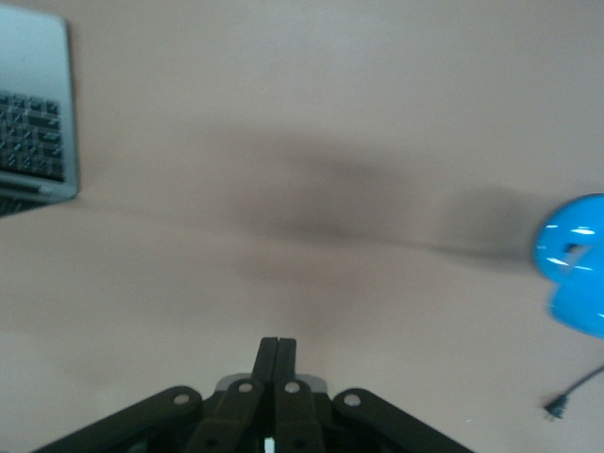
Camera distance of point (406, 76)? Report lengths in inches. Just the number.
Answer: 17
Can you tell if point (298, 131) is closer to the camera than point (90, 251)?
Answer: yes
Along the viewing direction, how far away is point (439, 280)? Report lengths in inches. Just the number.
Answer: 21
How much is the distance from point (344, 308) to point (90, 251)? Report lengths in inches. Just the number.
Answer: 15
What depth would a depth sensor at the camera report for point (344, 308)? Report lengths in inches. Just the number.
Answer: 22
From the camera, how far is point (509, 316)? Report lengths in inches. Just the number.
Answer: 22
